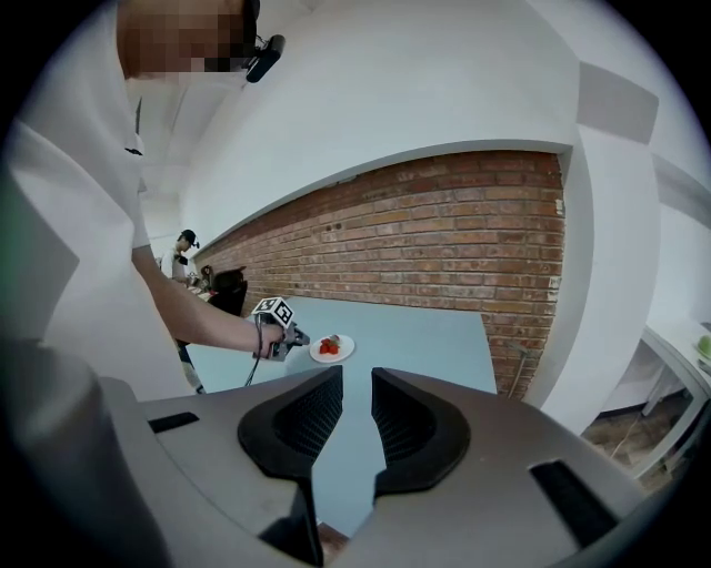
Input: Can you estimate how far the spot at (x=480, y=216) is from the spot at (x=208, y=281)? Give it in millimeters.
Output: 3320mm
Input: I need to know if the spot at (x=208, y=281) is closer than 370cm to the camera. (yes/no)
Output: yes
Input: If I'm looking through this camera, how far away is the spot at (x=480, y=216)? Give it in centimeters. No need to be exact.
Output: 55cm
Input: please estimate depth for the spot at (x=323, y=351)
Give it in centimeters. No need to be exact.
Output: 54cm
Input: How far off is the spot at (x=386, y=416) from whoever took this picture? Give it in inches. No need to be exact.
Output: 3in
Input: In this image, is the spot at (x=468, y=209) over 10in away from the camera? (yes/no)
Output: yes
